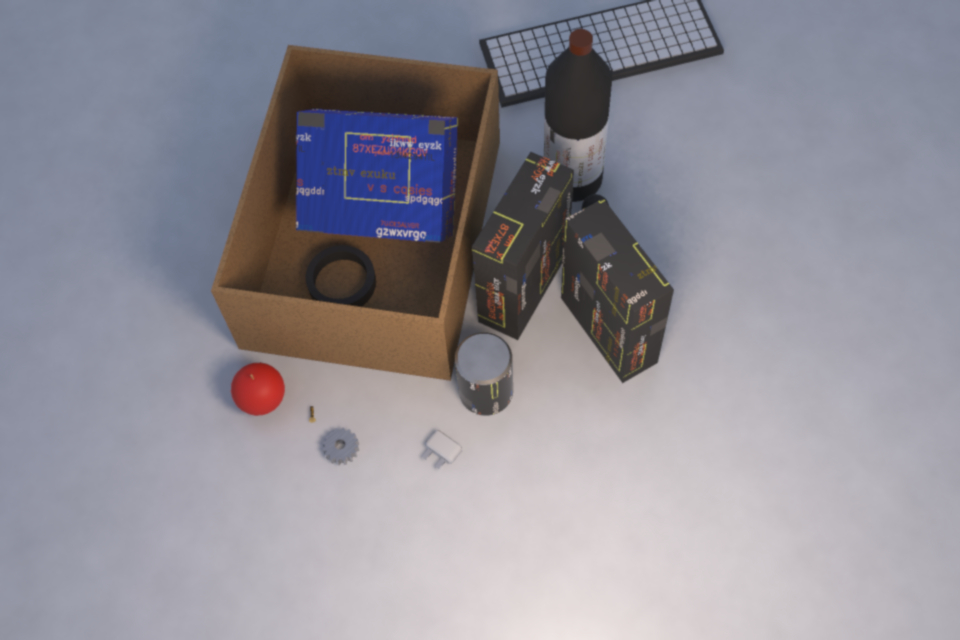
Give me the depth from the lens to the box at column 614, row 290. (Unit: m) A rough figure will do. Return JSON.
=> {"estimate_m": 1.5}
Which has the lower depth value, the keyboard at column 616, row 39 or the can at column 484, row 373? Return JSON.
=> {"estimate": "can"}
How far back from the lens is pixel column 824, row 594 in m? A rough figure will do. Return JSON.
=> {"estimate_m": 1.5}
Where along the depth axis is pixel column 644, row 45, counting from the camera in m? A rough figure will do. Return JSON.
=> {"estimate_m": 1.9}
